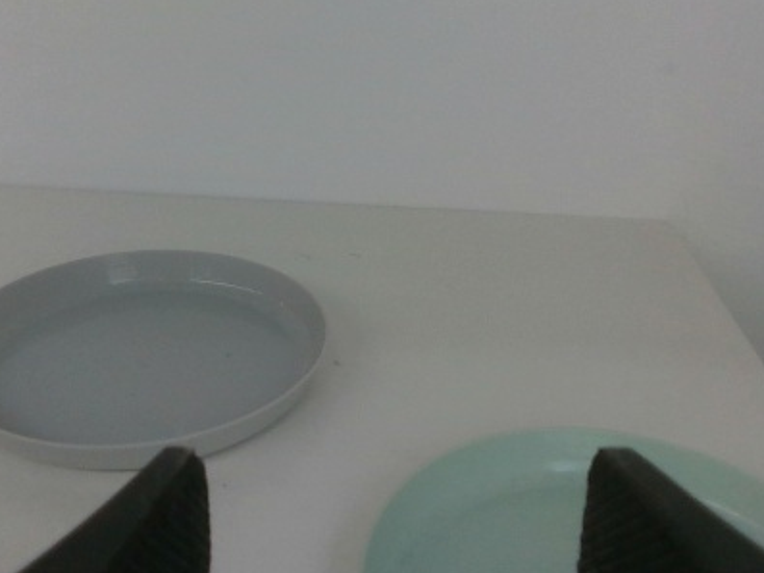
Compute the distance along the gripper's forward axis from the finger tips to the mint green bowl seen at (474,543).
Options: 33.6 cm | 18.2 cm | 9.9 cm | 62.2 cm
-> 18.2 cm
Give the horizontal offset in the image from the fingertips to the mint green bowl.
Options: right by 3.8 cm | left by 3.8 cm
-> right by 3.8 cm
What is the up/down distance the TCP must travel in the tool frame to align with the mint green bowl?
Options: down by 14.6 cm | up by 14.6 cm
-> down by 14.6 cm
